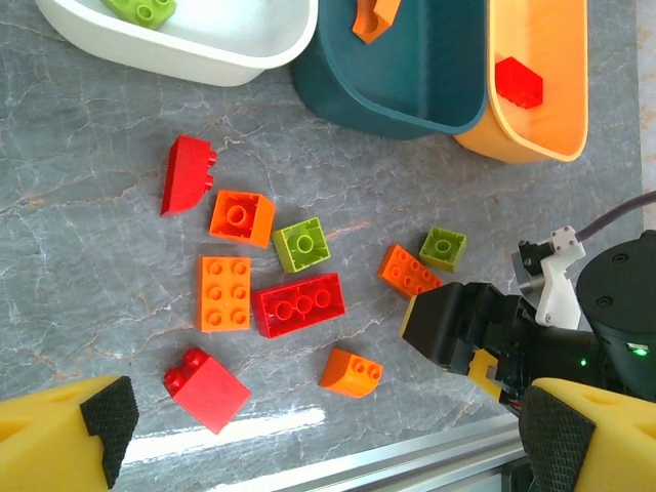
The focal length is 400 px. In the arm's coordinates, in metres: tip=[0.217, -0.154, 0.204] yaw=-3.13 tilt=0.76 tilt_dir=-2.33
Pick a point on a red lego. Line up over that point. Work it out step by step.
Red lego: at (201, 386)
Spot straight below the gripper: (164, 320)
Gap right in the image: about 0.016 m
Gap up in the image: about -0.038 m
Image right, in the arm's axes = (cos(yaw), sin(yaw)) = (cos(-3.13), sin(-3.13)) = (-1.000, -0.012)
Image up, in the arm's axes = (-sin(yaw), cos(yaw)) = (0.012, -1.000)
Move = gap right * image right + gap up * image up = 0.016 * (-1.000, -0.012) + (-0.038) * (0.012, -1.000) = (-0.016, 0.038) m
Goal = tip + move = (0.217, -0.154) + (-0.016, 0.038) = (0.201, -0.116) m
Length of the move = sqrt((-0.016)^2 + 0.038^2) = 0.041 m
Lined up already (within 0.02 m)? 0.041 >= 0.02, so no
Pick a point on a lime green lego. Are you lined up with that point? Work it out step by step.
Lime green lego: at (299, 243)
Spot straight below the gripper: (164, 320)
Gap right in the image: about 0.093 m
Gap up in the image: about 0.051 m
Image right, in the arm's axes = (cos(yaw), sin(yaw)) = (cos(-3.13), sin(-3.13)) = (-1.000, -0.012)
Image up, in the arm's axes = (-sin(yaw), cos(yaw)) = (0.012, -1.000)
Move = gap right * image right + gap up * image up = 0.093 * (-1.000, -0.012) + 0.051 * (0.012, -1.000) = (-0.092, -0.052) m
Goal = tip + move = (0.217, -0.154) + (-0.092, -0.052) = (0.125, -0.206) m
Length of the move = sqrt((-0.092)^2 + (-0.052)^2) = 0.106 m
Lined up (within 0.02 m)? 0.106 >= 0.02, so no
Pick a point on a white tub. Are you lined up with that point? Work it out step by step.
White tub: at (268, 40)
Spot straight below the gripper: (164, 320)
Gap right in the image: about 0.066 m
Gap up in the image: about 0.198 m
Image right, in the arm's axes = (cos(yaw), sin(yaw)) = (cos(-3.13), sin(-3.13)) = (-1.000, -0.012)
Image up, in the arm's axes = (-sin(yaw), cos(yaw)) = (0.012, -1.000)
Move = gap right * image right + gap up * image up = 0.066 * (-1.000, -0.012) + 0.198 * (0.012, -1.000) = (-0.064, -0.199) m
Goal = tip + move = (0.217, -0.154) + (-0.064, -0.199) = (0.153, -0.353) m
Length of the move = sqrt((-0.064)^2 + (-0.199)^2) = 0.209 m
Lined up (within 0.02 m)? 0.209 >= 0.02, so no
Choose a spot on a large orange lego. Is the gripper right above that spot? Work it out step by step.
Large orange lego: at (223, 277)
Spot straight below the gripper: (164, 320)
Gap right in the image: about 0.033 m
Gap up in the image: about 0.027 m
Image right, in the arm's axes = (cos(yaw), sin(yaw)) = (cos(-3.13), sin(-3.13)) = (-1.000, -0.012)
Image up, in the arm's axes = (-sin(yaw), cos(yaw)) = (0.012, -1.000)
Move = gap right * image right + gap up * image up = 0.033 * (-1.000, -0.012) + 0.027 * (0.012, -1.000) = (-0.033, -0.027) m
Goal = tip + move = (0.217, -0.154) + (-0.033, -0.027) = (0.184, -0.181) m
Length of the move = sqrt((-0.033)^2 + (-0.027)^2) = 0.043 m
Lined up (within 0.02 m)? 0.043 >= 0.02, so no
